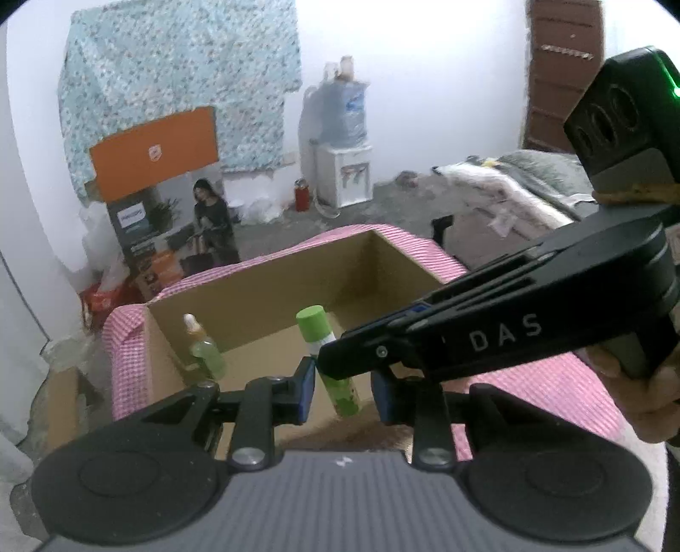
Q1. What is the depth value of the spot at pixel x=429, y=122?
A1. 6.7 feet.

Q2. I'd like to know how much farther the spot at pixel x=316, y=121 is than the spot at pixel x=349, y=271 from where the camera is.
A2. 4.2 feet.

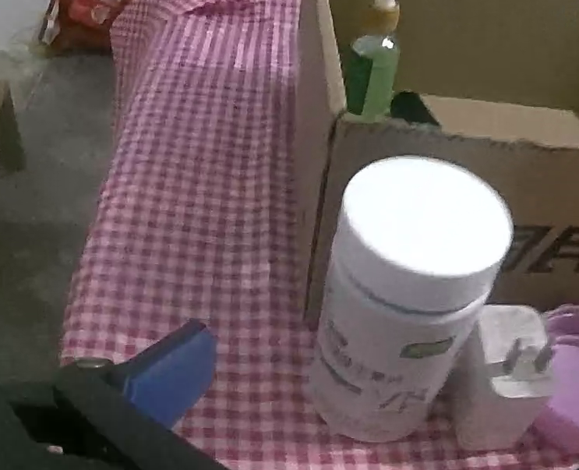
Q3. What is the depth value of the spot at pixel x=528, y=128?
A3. 1.3 feet.

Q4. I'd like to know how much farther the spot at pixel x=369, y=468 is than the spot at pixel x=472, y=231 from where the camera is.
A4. 0.2 feet.

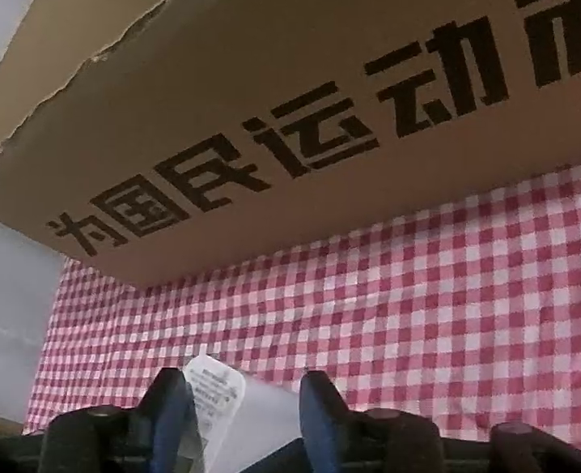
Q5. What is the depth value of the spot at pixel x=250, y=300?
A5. 0.8 feet.

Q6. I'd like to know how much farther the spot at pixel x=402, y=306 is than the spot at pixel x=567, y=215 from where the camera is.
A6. 0.1 feet.

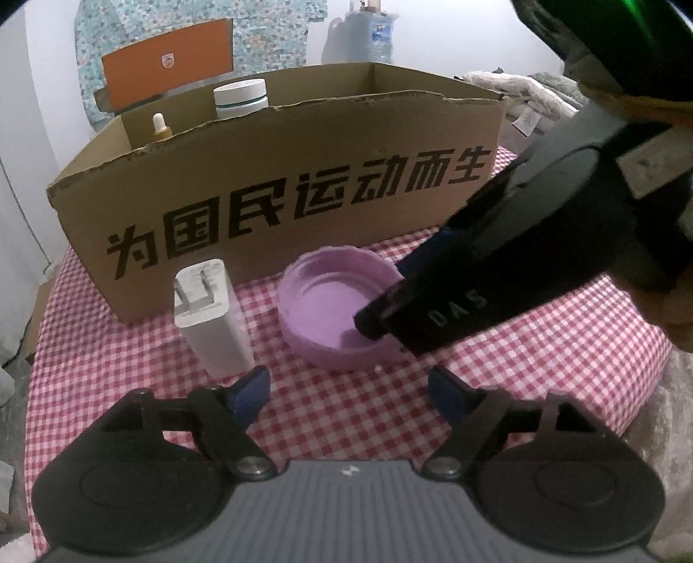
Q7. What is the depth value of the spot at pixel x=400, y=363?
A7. 0.6 feet.

